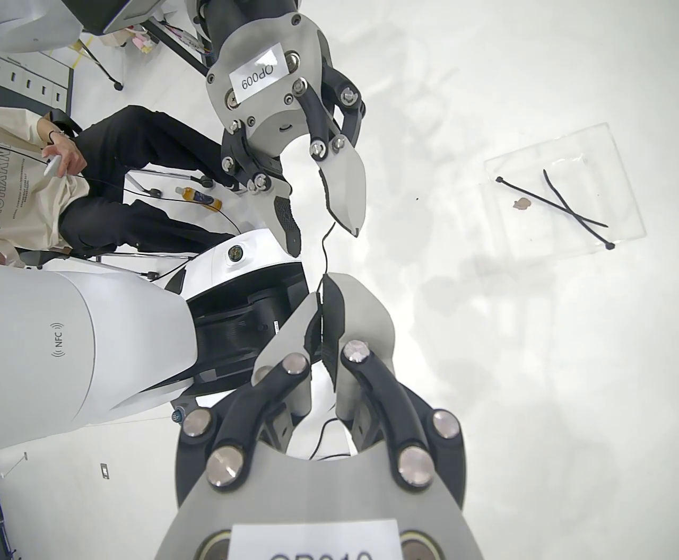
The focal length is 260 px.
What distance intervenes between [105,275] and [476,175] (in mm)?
496

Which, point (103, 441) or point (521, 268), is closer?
point (521, 268)

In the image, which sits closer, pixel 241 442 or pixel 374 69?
pixel 241 442

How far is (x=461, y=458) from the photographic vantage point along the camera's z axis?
0.213ft

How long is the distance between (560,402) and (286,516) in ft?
0.910

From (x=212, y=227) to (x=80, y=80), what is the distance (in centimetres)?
273.4

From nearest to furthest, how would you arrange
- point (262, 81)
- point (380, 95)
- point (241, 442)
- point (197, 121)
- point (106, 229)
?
point (241, 442) < point (262, 81) < point (380, 95) < point (106, 229) < point (197, 121)

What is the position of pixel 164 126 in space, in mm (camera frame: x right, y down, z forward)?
(-537, -553, 803)

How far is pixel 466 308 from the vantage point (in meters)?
0.252

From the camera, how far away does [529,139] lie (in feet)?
0.738

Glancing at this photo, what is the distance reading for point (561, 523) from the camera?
0.209m

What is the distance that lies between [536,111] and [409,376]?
0.988 feet

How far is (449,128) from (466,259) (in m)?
0.146

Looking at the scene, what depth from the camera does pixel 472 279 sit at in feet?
0.819

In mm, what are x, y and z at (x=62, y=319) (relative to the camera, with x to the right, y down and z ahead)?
(-298, 29, 278)

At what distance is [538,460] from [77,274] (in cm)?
57.1

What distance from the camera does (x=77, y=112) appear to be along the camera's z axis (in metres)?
2.196

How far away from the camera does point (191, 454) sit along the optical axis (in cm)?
6.6

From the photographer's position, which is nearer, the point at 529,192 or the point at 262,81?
the point at 262,81

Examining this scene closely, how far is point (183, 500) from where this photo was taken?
0.198 feet

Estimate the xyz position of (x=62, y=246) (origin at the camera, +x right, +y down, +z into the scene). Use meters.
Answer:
(-0.910, -0.165, 0.839)

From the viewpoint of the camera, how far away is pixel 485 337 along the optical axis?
0.244 metres

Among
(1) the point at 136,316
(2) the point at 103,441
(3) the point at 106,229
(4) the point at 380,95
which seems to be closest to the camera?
(4) the point at 380,95
